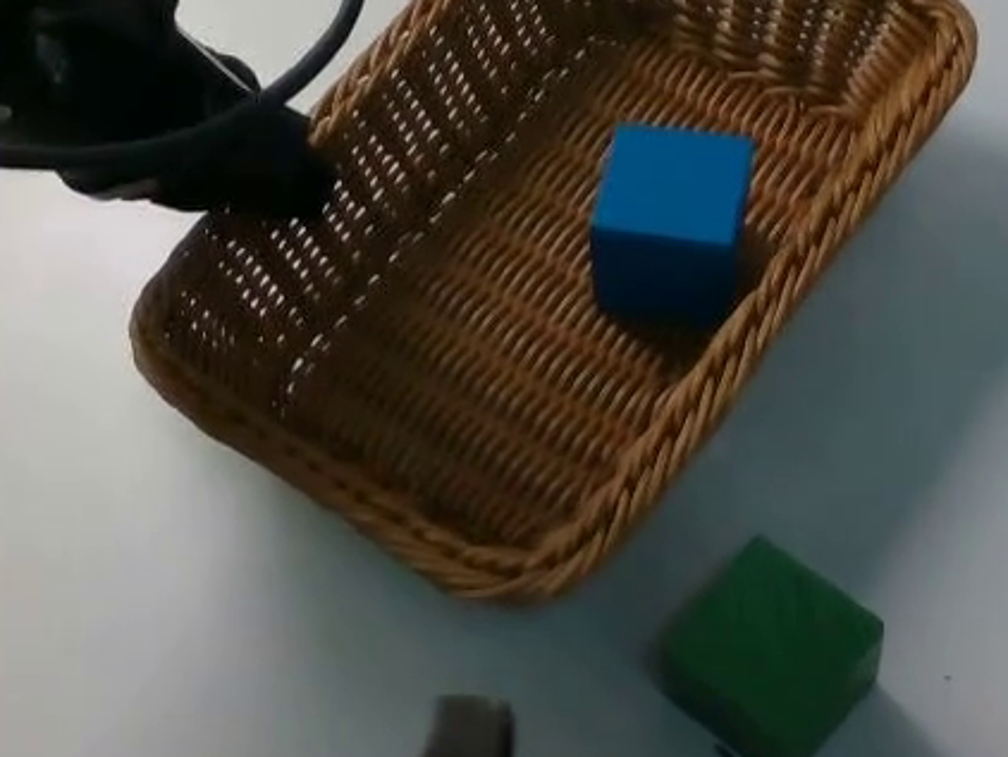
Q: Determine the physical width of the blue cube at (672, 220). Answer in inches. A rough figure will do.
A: 2 inches
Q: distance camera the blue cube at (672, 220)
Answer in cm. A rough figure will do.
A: 51 centimetres
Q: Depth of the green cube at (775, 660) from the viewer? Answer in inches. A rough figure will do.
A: 17 inches
